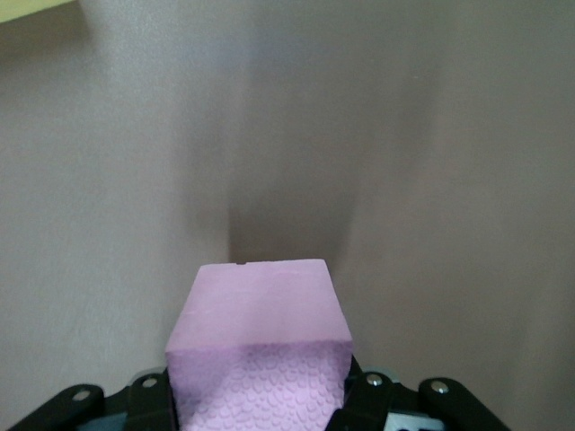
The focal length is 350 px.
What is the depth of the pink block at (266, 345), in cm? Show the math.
Actual size ≈ 6.1 cm
Edges: (167, 345), (351, 345)
Apparent size = 351 - 167 = 184 px
Distance = focal length · actual size / apparent size = 350 · 6.1 / 184 = 11.6 cm
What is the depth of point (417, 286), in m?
0.24
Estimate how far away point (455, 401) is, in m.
0.10
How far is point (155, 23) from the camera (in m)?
0.17
